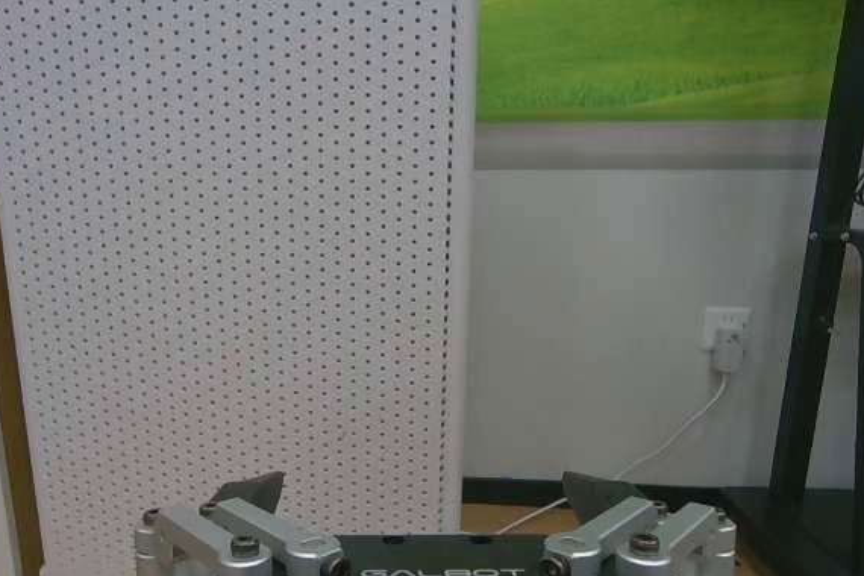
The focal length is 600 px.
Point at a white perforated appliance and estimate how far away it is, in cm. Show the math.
Location: (223, 262)
Edges: (11, 300), (463, 300)
Apparent span = 463 - 11 = 452 px
True span: about 53.9 cm
Depth = focal length * true span / apparent span = 600 * 53.9 / 452 = 71.5 cm
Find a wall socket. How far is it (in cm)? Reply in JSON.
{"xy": [725, 338], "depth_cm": 112.5}
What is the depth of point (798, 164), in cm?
107.4
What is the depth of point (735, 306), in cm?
113.9
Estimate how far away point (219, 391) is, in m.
0.71
